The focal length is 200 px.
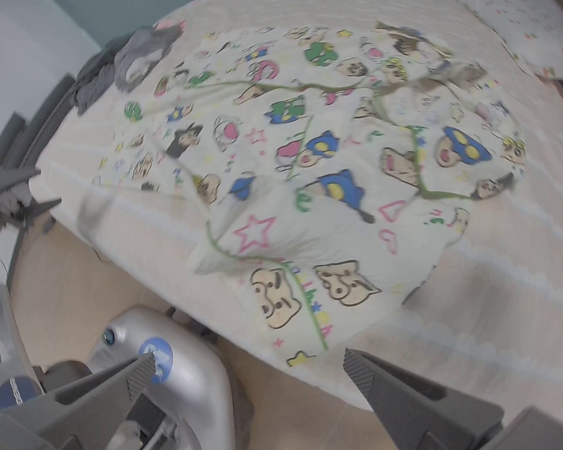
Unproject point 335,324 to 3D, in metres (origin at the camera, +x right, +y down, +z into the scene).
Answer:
(0.043, 0.072, 0.140)

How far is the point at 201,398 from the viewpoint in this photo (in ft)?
0.94

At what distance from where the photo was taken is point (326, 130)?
0.21 metres

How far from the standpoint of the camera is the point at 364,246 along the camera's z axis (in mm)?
142

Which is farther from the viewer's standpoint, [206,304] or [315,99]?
[315,99]

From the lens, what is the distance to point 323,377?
5.33 inches

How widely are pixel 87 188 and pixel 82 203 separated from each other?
3.3cm

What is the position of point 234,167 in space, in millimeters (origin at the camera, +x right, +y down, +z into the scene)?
(-50, -63, 216)

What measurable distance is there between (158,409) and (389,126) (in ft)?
2.22

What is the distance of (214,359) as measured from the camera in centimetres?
33.5

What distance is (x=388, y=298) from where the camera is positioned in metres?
0.14

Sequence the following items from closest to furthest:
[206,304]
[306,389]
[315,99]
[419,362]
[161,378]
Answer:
[419,362] → [206,304] → [315,99] → [161,378] → [306,389]

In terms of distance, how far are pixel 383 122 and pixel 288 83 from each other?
14.2cm

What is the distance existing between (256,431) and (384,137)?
0.73 meters

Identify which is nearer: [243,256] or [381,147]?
[243,256]

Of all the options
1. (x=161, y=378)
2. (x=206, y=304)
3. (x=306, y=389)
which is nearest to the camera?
(x=206, y=304)

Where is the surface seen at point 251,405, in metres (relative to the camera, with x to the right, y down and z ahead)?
(-0.066, 0.509, 0.436)

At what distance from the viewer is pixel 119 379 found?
4.4cm

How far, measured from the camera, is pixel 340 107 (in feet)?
0.70

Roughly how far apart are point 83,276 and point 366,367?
51.14 inches

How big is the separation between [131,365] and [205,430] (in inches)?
16.02

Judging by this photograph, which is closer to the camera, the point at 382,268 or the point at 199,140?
the point at 382,268

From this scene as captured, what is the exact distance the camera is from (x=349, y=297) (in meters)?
0.14
